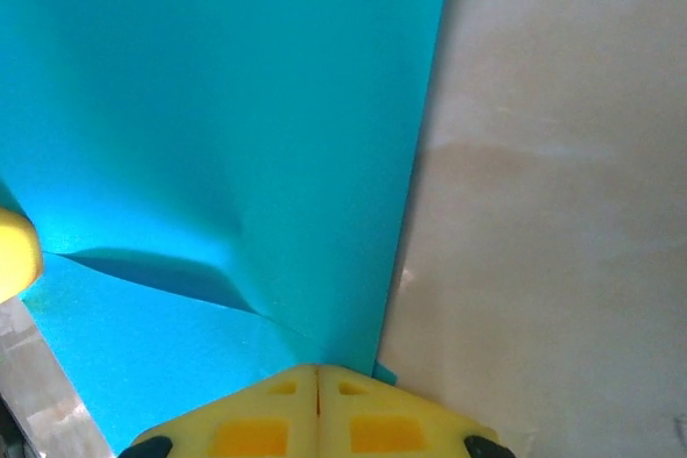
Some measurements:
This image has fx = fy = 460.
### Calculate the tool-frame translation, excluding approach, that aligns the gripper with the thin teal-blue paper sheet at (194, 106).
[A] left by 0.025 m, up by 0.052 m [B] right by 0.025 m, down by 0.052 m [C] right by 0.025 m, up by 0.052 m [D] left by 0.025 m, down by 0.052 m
A

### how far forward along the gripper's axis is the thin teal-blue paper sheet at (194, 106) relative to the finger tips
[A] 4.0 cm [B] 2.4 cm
B

